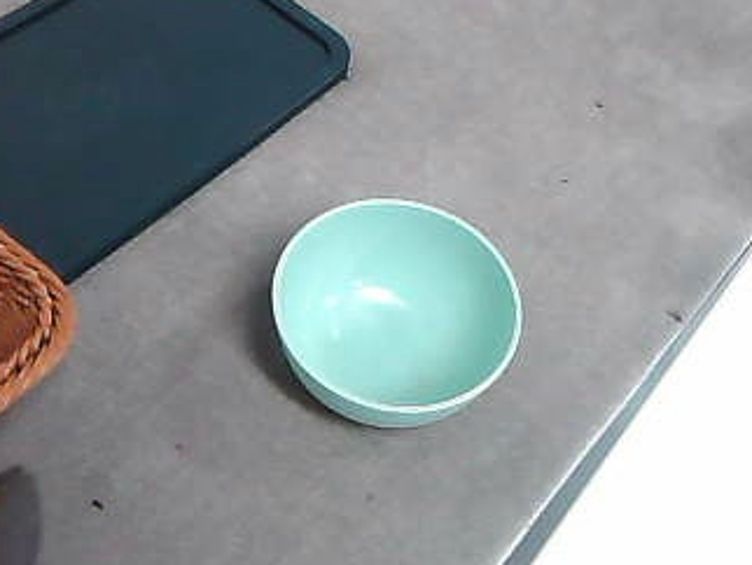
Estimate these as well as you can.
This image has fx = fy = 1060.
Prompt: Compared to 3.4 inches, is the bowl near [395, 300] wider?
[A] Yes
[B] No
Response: A

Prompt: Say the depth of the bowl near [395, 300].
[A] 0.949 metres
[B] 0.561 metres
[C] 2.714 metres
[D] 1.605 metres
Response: B

